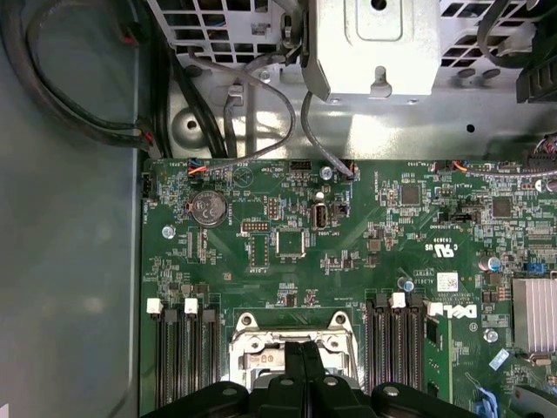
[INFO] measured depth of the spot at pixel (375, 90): 132 millimeters
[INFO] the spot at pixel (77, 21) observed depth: 138 millimeters
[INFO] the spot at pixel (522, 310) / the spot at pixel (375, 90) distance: 166 millimeters
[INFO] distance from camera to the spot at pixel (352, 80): 129 millimeters
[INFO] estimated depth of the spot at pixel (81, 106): 140 millimeters
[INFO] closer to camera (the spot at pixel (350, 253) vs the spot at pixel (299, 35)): the spot at pixel (299, 35)
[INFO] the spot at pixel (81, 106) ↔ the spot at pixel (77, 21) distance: 34 millimeters
